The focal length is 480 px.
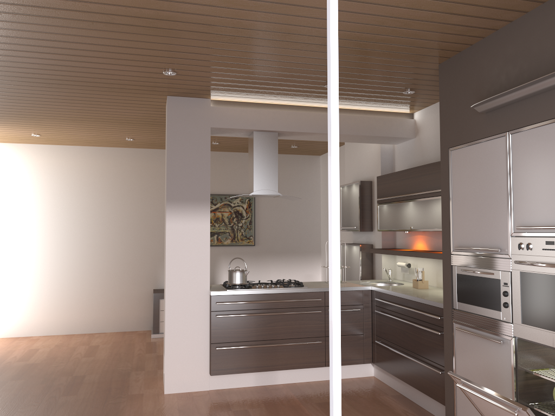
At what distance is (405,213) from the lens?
4644 millimetres

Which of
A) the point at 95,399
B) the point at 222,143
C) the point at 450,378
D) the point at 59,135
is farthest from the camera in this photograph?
the point at 222,143

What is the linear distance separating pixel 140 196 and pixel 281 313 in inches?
141

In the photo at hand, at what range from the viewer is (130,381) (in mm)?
4673

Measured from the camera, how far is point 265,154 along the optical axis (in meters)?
4.71

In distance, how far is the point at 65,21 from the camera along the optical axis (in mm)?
2862

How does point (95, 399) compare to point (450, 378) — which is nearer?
point (450, 378)

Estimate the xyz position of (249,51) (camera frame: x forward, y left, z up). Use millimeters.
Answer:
(3349, 198, 1089)

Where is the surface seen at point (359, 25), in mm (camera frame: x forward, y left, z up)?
(2924, -499, 1113)

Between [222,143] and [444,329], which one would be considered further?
[222,143]

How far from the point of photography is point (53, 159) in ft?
22.6

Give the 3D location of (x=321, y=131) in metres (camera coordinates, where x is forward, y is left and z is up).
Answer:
(4.80, -0.44, 0.76)

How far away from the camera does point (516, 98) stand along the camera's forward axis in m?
2.78

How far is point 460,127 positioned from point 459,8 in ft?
2.89

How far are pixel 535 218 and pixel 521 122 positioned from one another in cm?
56

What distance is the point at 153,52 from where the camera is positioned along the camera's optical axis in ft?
11.0

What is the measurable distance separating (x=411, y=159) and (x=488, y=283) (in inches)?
90.9

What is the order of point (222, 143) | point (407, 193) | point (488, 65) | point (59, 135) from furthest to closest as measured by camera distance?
point (222, 143), point (59, 135), point (407, 193), point (488, 65)

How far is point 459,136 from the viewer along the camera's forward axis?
336 cm

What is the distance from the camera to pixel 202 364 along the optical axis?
14.4ft

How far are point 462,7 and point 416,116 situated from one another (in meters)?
2.38

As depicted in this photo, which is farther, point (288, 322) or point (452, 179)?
point (288, 322)

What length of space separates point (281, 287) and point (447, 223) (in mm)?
1753
